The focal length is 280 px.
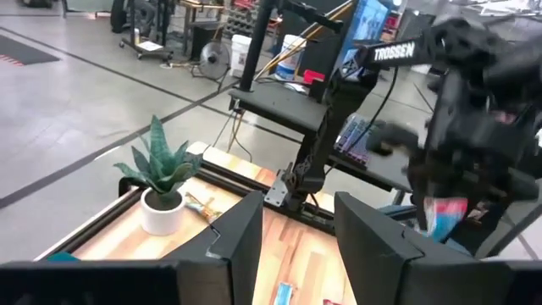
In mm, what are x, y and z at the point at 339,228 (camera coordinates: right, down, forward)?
(23, 26, 97)

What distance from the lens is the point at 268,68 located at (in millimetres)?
1284

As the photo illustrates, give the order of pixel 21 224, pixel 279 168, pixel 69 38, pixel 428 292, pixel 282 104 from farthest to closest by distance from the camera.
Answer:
pixel 69 38 → pixel 279 168 → pixel 21 224 → pixel 282 104 → pixel 428 292

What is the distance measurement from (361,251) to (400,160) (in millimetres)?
1170

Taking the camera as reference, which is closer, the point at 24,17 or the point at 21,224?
the point at 21,224

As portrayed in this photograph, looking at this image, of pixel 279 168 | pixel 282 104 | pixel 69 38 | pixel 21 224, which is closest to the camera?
pixel 282 104

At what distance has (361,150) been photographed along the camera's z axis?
1.06 m

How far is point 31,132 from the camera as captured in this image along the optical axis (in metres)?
2.06

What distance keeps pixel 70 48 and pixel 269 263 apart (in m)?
4.35

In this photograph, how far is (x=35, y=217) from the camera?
1.50 metres

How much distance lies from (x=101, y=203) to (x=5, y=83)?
6.295 feet

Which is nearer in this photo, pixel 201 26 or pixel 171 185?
pixel 171 185

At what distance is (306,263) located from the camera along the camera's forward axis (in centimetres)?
65.8

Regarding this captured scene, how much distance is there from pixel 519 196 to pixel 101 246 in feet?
2.29

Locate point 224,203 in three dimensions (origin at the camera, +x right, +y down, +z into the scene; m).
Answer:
(-0.134, 0.135, 0.759)

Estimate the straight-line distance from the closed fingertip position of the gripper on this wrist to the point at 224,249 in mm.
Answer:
53

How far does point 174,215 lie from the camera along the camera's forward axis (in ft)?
1.98

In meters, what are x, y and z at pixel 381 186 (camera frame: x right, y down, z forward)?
(0.396, 0.117, 1.003)

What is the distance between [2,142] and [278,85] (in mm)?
2029

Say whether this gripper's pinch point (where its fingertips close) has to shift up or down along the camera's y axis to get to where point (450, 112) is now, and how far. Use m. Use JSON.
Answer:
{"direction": "up", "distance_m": 0.068}

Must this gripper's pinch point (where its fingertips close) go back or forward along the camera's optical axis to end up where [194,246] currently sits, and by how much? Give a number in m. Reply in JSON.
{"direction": "back", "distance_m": 0.047}

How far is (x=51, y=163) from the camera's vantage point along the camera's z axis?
185.8 centimetres

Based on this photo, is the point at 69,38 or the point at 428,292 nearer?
the point at 428,292

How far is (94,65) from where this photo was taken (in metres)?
3.37

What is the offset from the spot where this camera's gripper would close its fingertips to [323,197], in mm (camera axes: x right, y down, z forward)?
(149, 118, 769)

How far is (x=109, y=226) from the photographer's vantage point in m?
0.60

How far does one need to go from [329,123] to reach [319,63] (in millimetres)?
774
